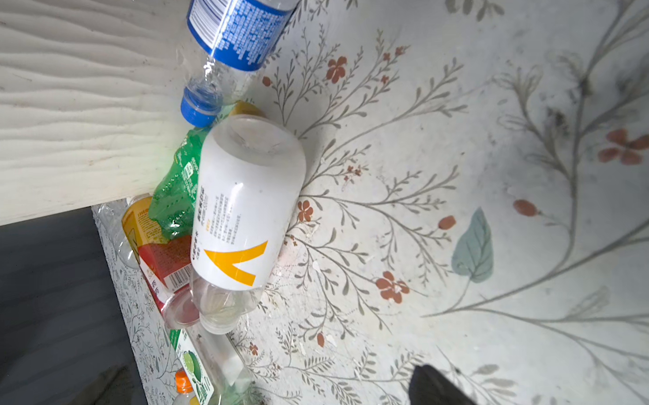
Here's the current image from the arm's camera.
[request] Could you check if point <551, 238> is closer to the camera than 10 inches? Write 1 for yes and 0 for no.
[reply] 1
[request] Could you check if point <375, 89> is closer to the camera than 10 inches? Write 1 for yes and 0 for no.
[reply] 1
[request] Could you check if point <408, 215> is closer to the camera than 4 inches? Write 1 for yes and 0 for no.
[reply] 0
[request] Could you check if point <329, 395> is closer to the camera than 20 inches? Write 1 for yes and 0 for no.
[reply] 1
